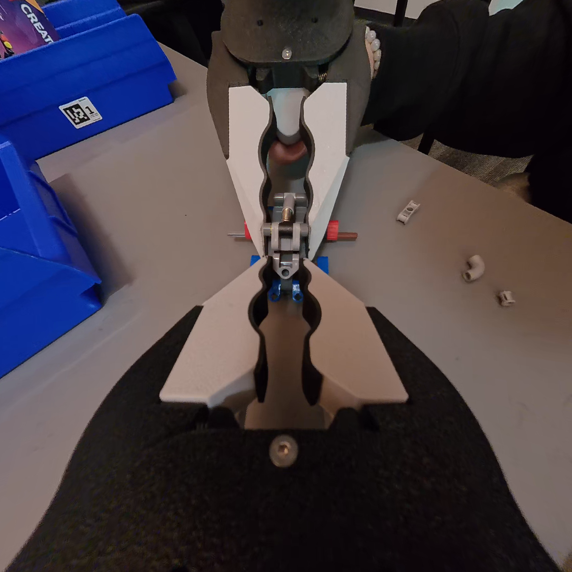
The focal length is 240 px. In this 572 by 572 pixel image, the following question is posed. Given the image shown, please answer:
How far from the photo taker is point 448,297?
0.166 meters

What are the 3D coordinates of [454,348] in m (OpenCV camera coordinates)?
(0.106, 0.039, 0.150)

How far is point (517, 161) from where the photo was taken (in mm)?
1228

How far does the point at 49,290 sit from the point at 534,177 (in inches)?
18.28

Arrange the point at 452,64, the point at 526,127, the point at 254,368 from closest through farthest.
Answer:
the point at 254,368 < the point at 452,64 < the point at 526,127

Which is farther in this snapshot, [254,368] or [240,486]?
[254,368]

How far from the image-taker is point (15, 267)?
130 millimetres

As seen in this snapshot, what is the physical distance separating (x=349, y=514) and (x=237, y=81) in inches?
7.59

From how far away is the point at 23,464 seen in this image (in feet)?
0.485

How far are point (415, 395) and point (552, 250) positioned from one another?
0.651ft

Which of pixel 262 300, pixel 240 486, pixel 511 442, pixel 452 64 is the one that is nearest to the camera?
pixel 240 486

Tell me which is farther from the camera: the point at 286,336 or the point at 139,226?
the point at 139,226

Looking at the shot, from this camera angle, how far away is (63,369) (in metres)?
0.174

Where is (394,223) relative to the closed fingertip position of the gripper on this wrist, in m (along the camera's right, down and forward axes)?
(0.091, -0.037, 0.047)

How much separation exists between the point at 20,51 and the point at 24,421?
448 mm

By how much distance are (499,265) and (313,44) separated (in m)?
0.186

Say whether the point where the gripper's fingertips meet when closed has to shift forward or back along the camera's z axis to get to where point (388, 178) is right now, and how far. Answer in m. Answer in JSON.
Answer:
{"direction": "forward", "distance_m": 0.071}

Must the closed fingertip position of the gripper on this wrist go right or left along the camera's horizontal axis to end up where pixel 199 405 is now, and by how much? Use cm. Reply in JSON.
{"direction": "left", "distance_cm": 2.3}

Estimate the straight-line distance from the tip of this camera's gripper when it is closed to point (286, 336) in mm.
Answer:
52

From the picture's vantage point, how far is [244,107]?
0.142 m

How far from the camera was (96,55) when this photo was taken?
0.313m

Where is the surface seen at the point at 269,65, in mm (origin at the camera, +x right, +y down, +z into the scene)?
(-10, -127, 138)

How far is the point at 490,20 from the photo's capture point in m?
0.197

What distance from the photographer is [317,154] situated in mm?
141

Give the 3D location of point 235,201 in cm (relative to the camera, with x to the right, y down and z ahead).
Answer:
(-4.9, -8.2, 23.4)

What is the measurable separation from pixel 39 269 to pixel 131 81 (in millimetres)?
370

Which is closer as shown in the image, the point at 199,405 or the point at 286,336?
the point at 199,405
